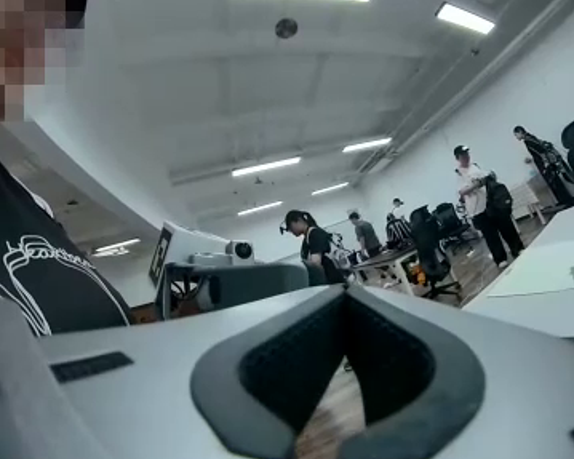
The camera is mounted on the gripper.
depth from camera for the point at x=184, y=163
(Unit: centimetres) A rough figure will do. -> 524 cm
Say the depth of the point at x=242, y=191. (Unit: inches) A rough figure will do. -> 273 in
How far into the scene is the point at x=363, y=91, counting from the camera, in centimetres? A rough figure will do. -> 425 cm
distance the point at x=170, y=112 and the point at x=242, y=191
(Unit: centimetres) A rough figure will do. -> 344 cm
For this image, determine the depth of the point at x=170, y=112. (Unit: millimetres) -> 3661 mm
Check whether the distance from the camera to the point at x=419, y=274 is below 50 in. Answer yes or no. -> no
